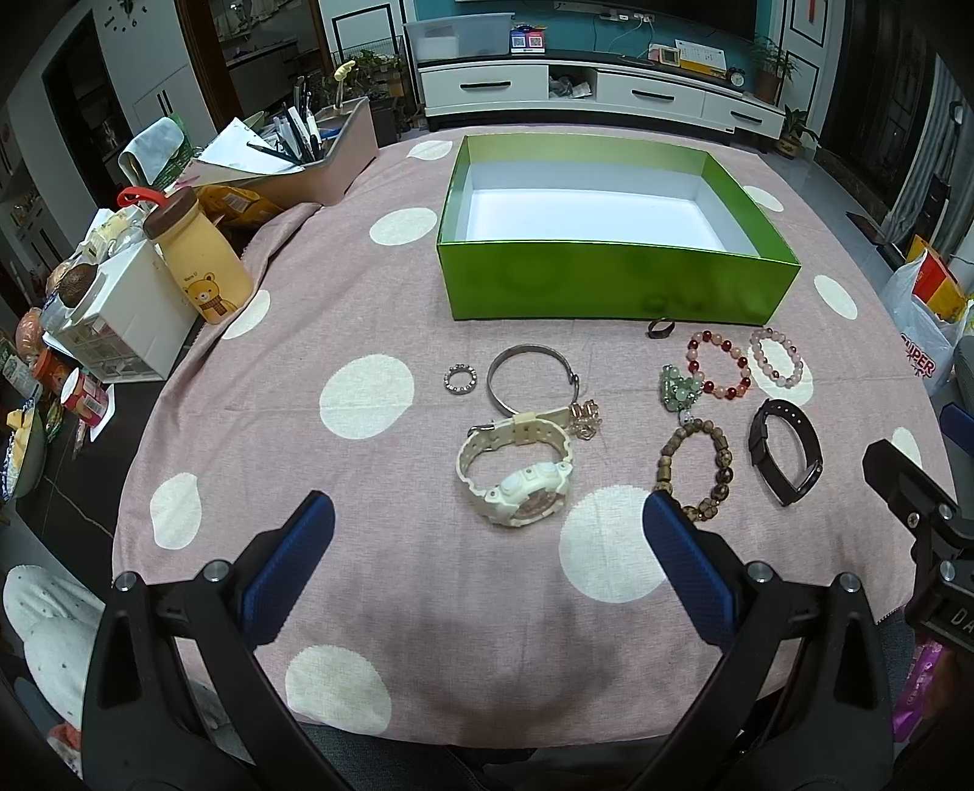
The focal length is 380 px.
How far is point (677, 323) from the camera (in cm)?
26.9
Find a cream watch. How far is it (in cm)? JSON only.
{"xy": [532, 493], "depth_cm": 17.5}
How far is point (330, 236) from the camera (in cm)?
36.6
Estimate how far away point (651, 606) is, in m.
0.168
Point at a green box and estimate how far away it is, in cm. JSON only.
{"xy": [532, 204], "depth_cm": 36.2}
